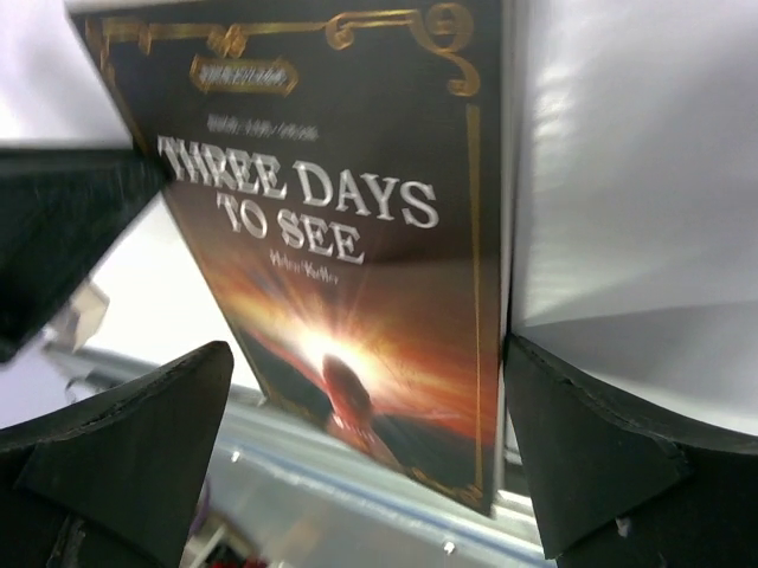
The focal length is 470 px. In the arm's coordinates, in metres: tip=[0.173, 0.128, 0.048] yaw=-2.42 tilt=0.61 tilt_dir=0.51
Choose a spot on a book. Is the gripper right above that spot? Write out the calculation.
Book: at (325, 133)
Going straight down, the gripper lands at: (386, 324)
Error right in the image: about -0.016 m
Error up in the image: about 0.063 m
Image right, in the arm's axes = (cos(yaw), sin(yaw)) = (cos(-2.42), sin(-2.42)) = (-0.751, -0.661)
Image up, in the arm's axes = (-sin(yaw), cos(yaw)) = (0.661, -0.751)
Move = error right * image right + error up * image up = -0.016 * (-0.751, -0.661) + 0.063 * (0.661, -0.751) = (0.054, -0.037) m
Target = tip + move = (0.173, 0.128) + (0.054, -0.037) = (0.227, 0.091) m
Distance to move = sqrt(0.054^2 + (-0.037)^2) = 0.065 m
Lined up (within 0.02 m)? 0.065 >= 0.02, so no
